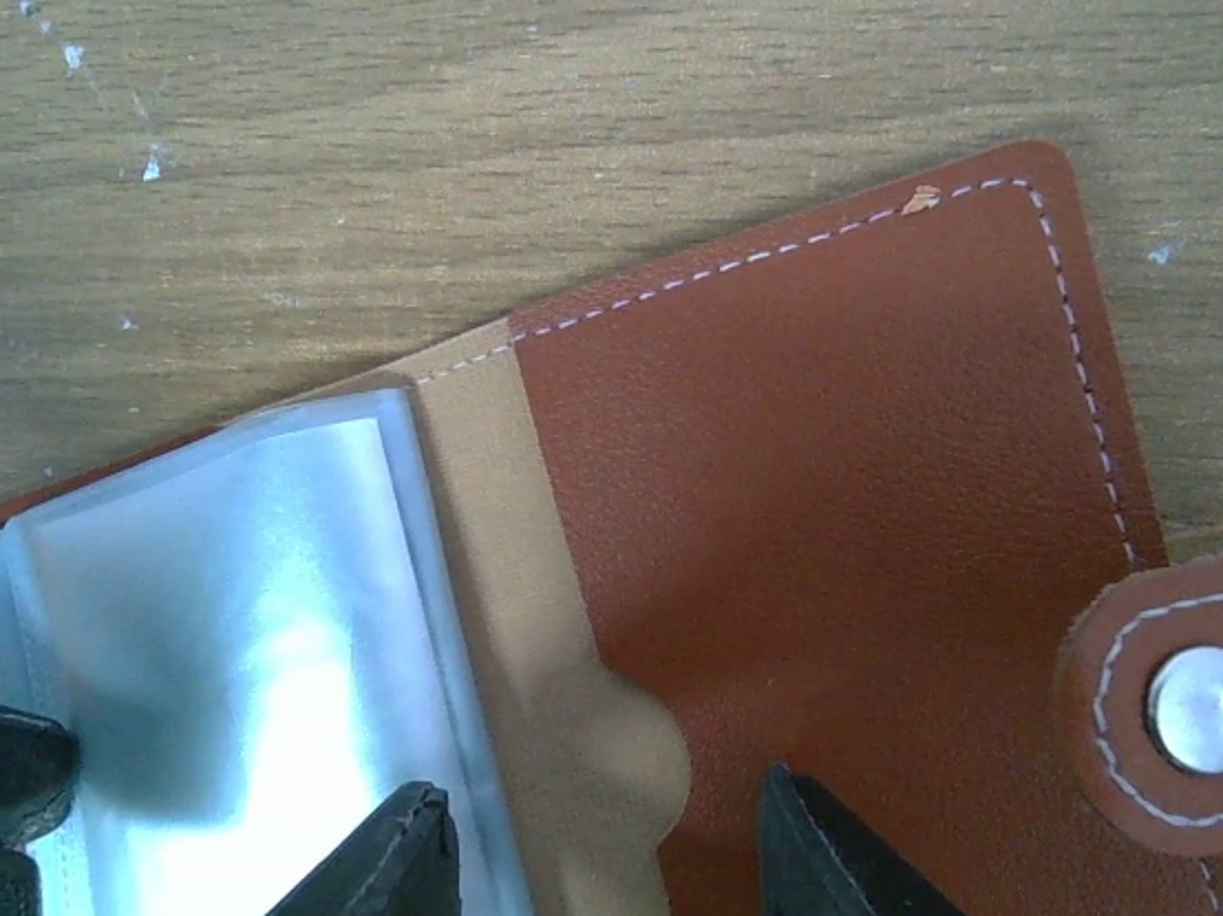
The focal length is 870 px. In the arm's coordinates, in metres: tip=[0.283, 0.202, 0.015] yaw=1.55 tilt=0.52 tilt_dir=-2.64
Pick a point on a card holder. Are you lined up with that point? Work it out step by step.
Card holder: at (822, 442)
Spot straight below the gripper: (626, 807)
Error right in the image ≈ 0.023 m
Error up in the image ≈ 0.042 m
Image right, in the arm's axes = (cos(yaw), sin(yaw)) = (cos(1.55), sin(1.55)) = (0.021, 1.000)
Image up, in the arm's axes = (-sin(yaw), cos(yaw)) = (-1.000, 0.021)
Move = error right * image right + error up * image up = 0.023 * (0.021, 1.000) + 0.042 * (-1.000, 0.021) = (-0.042, 0.024) m
New position = tip + move = (0.283, 0.202) + (-0.042, 0.024) = (0.241, 0.226) m
Length of the move = sqrt((-0.042)^2 + 0.024^2) = 0.048 m
Lined up (within 0.02 m)? 0.048 >= 0.02, so no
